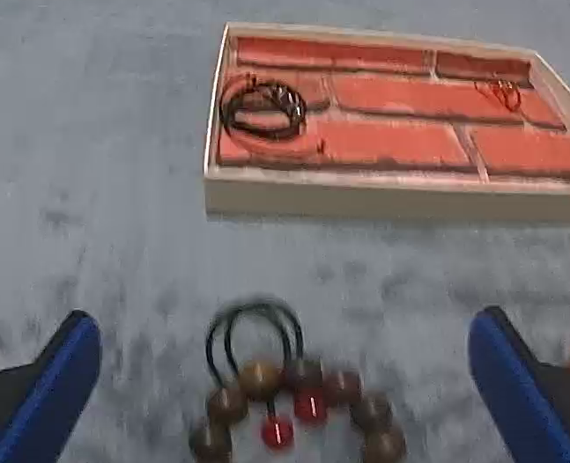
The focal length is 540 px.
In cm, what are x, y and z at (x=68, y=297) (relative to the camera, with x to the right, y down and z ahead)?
(-12.1, 4.0, 28.7)

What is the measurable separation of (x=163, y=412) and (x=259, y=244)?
125 mm

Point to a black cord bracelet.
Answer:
(262,113)

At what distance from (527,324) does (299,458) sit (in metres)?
0.156

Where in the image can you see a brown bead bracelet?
(297, 452)

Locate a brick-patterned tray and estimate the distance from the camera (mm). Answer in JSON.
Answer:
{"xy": [422, 196], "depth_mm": 337}

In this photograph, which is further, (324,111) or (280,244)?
(324,111)

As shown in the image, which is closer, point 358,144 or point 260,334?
point 260,334

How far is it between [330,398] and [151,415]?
8.4cm

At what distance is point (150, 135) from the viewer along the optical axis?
1.340ft

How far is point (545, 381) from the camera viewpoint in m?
0.090

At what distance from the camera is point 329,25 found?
0.594 m

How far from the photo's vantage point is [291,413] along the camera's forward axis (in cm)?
25.2

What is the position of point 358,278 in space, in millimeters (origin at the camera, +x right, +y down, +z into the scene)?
(43, 28, 318)

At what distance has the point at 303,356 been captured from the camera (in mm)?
274

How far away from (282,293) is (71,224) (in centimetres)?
14.2

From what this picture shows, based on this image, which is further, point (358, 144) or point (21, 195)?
point (358, 144)

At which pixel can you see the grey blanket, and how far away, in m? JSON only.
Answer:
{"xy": [16, 113], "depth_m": 0.416}

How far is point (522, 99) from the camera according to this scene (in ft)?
1.643

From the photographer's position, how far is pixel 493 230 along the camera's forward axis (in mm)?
356

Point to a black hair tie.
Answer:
[253, 334]

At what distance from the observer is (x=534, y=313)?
303mm
